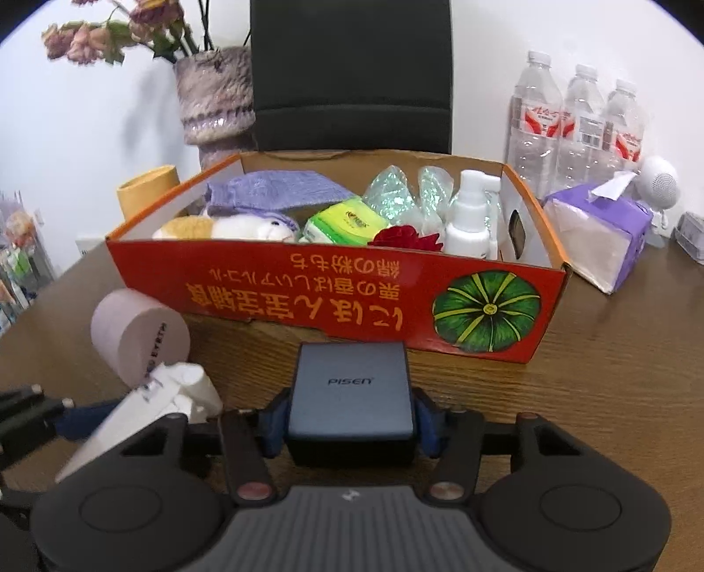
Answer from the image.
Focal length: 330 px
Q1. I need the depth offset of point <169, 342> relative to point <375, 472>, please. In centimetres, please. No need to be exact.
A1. By about 5 centimeters.

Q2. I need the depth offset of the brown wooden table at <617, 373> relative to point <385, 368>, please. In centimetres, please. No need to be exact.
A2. By about 4 centimeters.

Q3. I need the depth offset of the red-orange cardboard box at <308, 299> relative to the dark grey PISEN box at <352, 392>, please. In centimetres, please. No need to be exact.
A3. By about 7 centimeters.

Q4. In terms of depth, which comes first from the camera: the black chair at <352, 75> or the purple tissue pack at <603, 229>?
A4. The closer one is the purple tissue pack.

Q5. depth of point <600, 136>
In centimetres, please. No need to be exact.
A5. About 29 centimeters from the camera.

